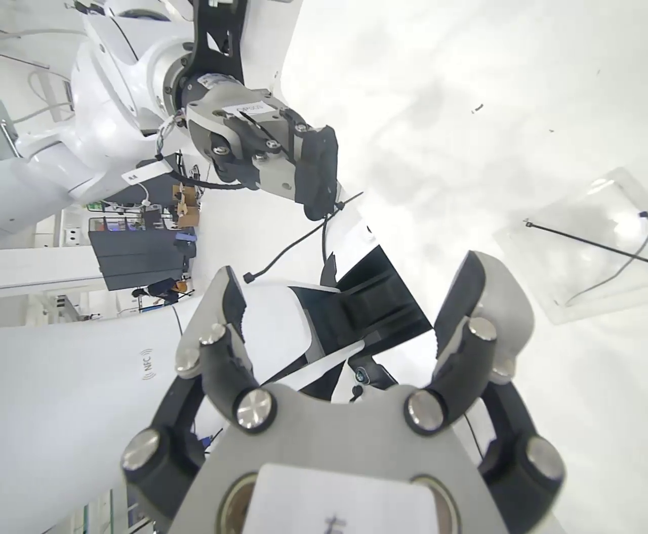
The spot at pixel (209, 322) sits 8.8 cm from the camera.
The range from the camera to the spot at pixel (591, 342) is 20.1 cm.
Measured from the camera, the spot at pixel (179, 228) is 441.0 cm away.
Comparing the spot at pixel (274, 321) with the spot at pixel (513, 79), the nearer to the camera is the spot at pixel (513, 79).
